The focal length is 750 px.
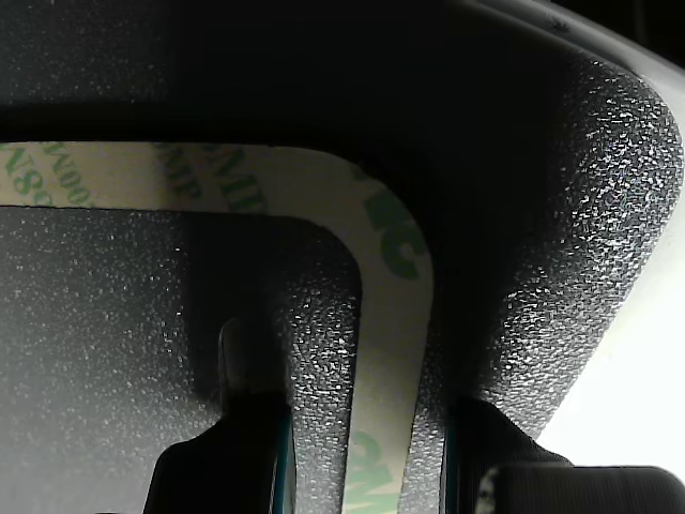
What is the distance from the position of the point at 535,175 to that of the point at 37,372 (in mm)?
98

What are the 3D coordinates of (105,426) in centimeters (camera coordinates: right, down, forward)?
(-4.9, 3.0, 13.6)

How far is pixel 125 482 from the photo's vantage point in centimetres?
14.4

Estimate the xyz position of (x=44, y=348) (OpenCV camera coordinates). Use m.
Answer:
(-0.058, 0.014, 0.126)

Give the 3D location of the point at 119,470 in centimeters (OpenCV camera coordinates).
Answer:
(-4.9, 4.1, 14.2)

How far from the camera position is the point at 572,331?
12.7cm

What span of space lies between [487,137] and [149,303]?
0.203ft

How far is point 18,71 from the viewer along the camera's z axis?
100 mm

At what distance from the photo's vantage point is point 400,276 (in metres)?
0.12

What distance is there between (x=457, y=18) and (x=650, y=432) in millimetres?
96

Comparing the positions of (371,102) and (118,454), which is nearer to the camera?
(371,102)

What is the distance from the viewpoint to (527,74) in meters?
0.10

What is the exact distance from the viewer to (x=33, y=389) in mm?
132

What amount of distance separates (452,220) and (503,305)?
1.9cm

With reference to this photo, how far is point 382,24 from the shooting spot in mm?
99

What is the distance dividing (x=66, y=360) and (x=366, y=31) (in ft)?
0.26

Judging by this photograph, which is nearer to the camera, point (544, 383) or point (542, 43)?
point (542, 43)

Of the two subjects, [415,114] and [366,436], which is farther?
[366,436]

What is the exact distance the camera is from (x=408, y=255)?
116 mm

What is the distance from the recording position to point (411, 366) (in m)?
0.13
